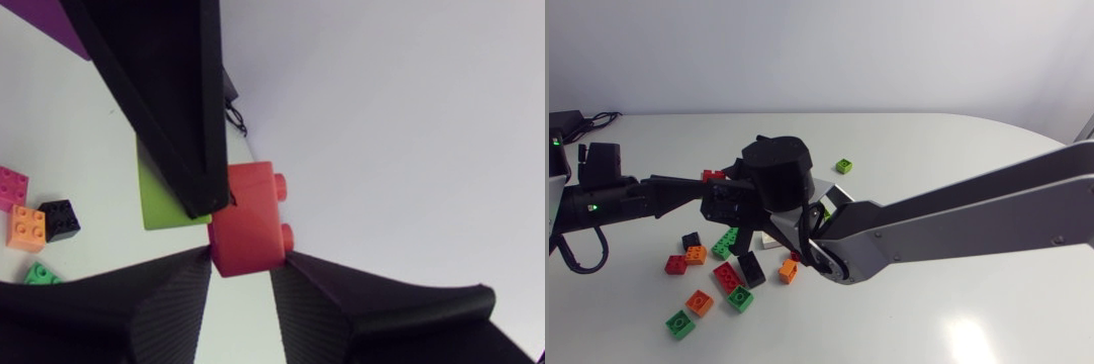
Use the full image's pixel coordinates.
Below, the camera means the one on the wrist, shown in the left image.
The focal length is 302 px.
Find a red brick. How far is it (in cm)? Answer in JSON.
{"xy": [251, 221], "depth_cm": 9.3}
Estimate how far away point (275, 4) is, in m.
1.090
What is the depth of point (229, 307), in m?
0.386
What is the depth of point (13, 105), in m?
0.252
